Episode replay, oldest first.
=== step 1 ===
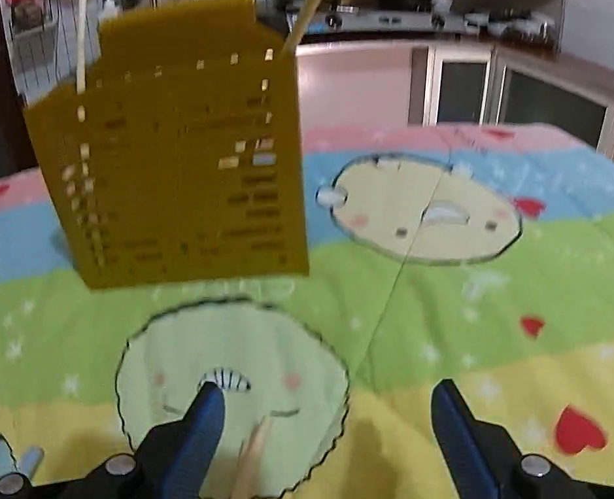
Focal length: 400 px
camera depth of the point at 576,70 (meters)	1.030
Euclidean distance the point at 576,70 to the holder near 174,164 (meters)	1.389
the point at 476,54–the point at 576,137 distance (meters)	0.468
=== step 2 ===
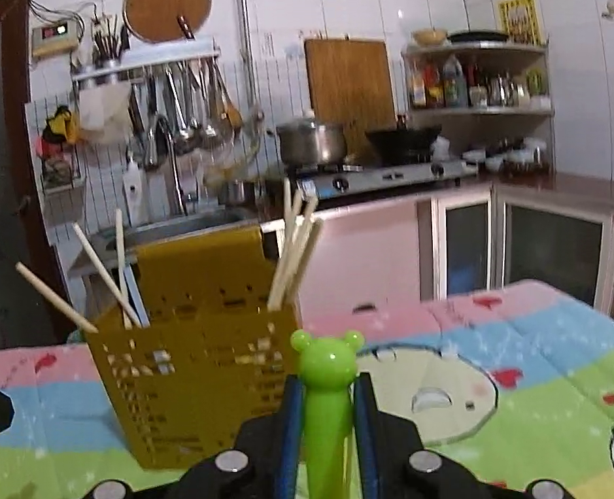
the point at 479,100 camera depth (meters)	1.721
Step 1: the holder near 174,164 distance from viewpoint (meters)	0.198
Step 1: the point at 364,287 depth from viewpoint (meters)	0.224
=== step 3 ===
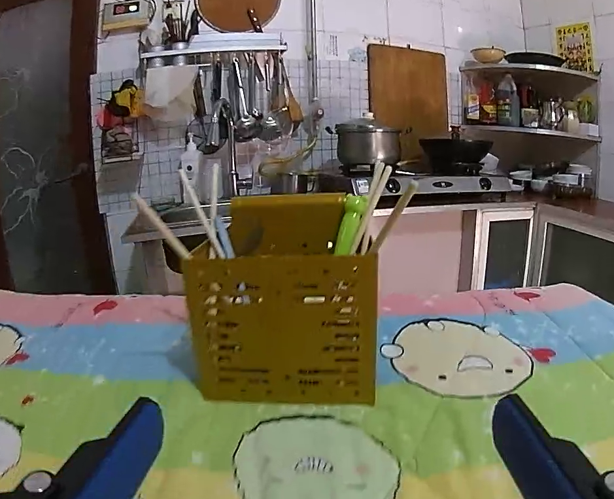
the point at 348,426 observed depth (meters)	0.283
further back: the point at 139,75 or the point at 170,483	point at 139,75
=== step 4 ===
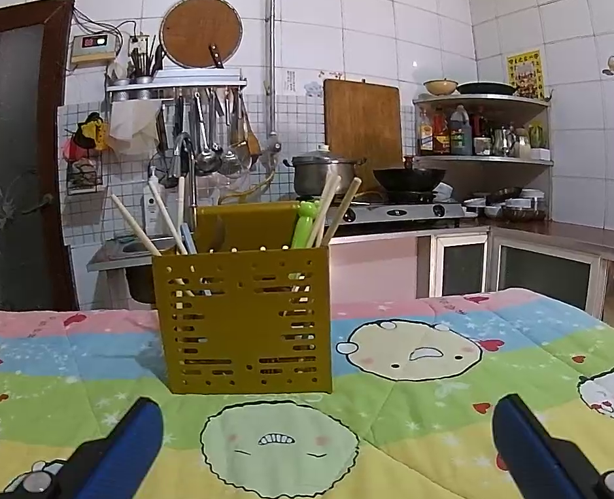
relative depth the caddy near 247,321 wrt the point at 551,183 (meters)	-1.477
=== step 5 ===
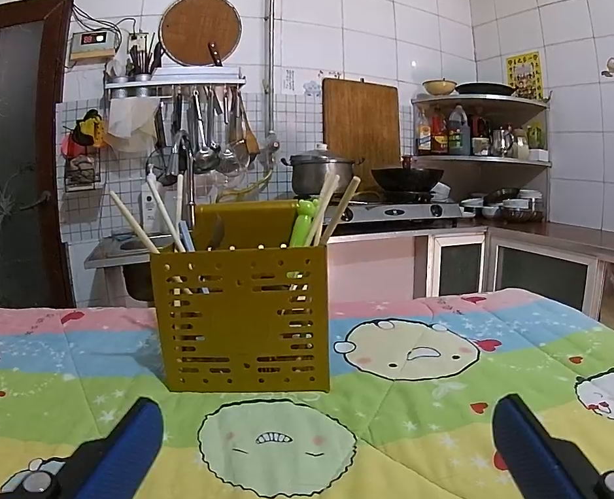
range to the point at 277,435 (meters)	0.267
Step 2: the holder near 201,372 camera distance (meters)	0.251
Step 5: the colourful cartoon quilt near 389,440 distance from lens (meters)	0.255
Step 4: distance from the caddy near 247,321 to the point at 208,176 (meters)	1.390
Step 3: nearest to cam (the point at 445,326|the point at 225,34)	point at 445,326
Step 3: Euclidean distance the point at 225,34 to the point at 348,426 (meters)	1.609
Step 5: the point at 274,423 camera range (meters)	0.282
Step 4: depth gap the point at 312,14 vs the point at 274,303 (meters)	1.418
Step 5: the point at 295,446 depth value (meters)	0.255
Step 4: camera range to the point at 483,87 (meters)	1.801
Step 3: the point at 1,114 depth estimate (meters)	1.301
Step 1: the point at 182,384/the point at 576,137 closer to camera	point at 182,384
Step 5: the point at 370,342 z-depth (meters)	0.422
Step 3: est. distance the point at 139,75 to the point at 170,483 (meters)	1.601
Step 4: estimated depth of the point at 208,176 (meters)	1.625
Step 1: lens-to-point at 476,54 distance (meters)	1.262
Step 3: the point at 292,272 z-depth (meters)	0.295
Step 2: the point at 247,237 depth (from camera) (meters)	0.310
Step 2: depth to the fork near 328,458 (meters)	0.103
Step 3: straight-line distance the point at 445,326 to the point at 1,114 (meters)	1.853
